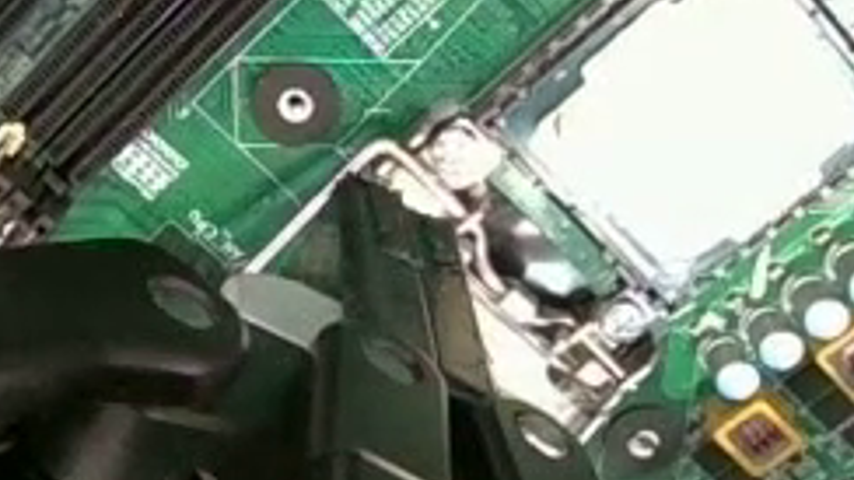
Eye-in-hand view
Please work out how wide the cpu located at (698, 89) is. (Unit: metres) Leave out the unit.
0.038
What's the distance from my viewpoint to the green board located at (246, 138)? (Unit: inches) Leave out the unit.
7.5
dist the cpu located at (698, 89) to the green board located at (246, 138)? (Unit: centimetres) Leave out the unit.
6.0
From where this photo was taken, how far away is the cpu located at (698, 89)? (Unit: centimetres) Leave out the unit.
17.9
